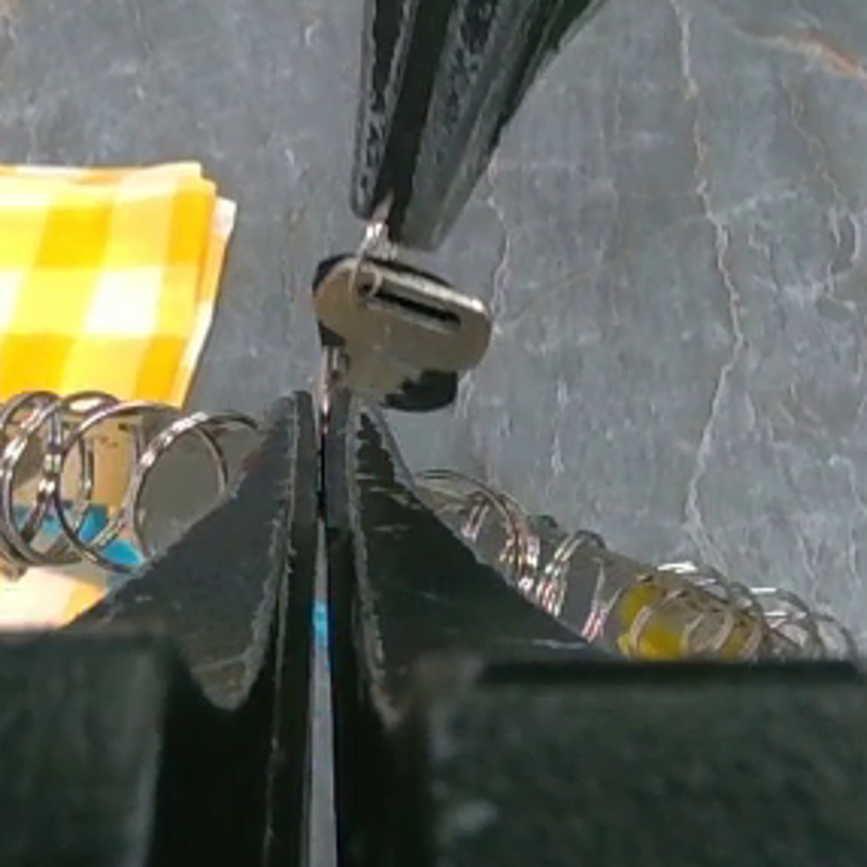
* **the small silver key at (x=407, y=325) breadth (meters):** 0.018
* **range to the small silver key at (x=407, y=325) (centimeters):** 16.0
